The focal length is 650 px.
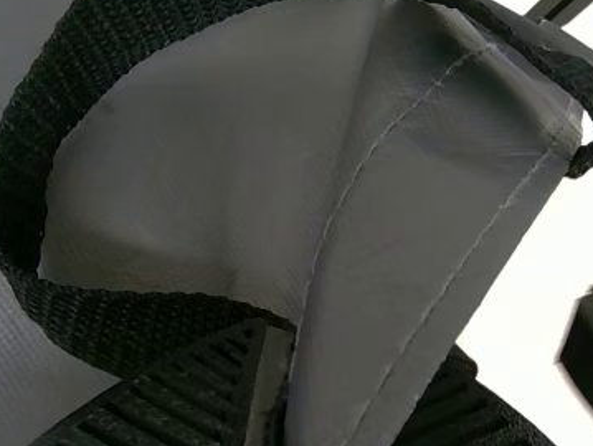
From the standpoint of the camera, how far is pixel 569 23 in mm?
489

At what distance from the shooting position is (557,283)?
1.447ft

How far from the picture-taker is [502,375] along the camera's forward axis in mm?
400

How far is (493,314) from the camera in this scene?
0.413 metres
